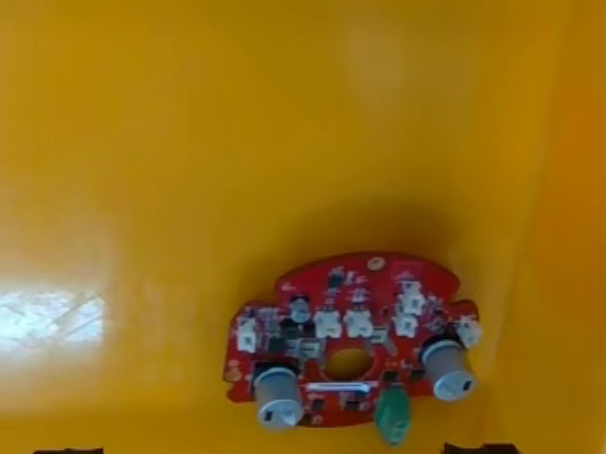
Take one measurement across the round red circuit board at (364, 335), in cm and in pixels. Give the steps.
True span ~ 9.3 cm
Opposite edges: (224, 370), (475, 308)
Span in pixels = sqrt((475 - 224)**2 + (370 - 308)**2) = 259 px
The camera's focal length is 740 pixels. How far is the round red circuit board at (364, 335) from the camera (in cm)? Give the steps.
Depth = focal length * true span / span in pixels = 740 * 9.3 / 259 = 26.6 cm
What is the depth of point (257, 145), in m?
0.24
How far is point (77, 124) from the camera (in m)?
0.23
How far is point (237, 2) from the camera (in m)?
0.22
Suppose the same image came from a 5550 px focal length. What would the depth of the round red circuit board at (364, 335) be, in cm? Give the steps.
Depth = focal length * true span / span in pixels = 5550 * 9.3 / 259 = 199.3 cm
